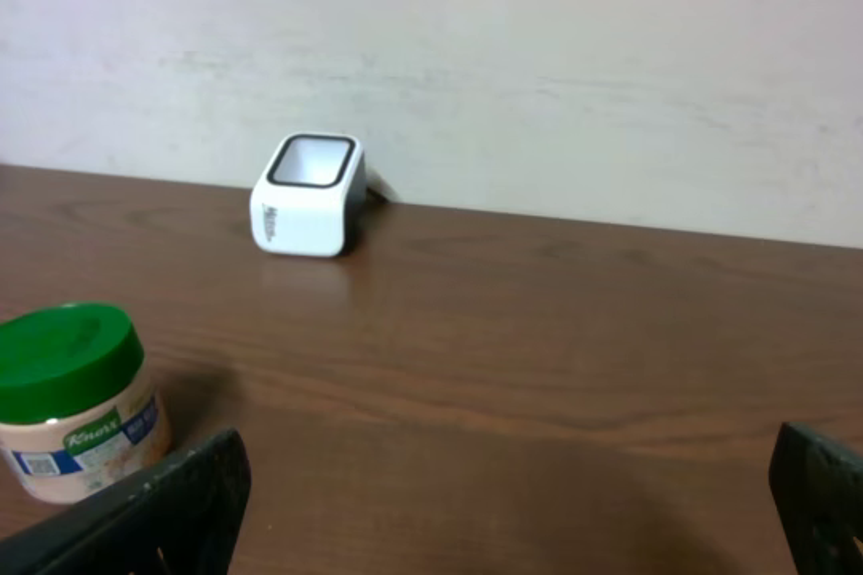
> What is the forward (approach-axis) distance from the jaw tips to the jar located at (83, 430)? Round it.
Approx. 11 cm.
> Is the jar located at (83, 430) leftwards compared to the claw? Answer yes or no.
Yes.
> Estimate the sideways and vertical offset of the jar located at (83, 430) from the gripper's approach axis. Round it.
Left by 19 cm; down by 9 cm.
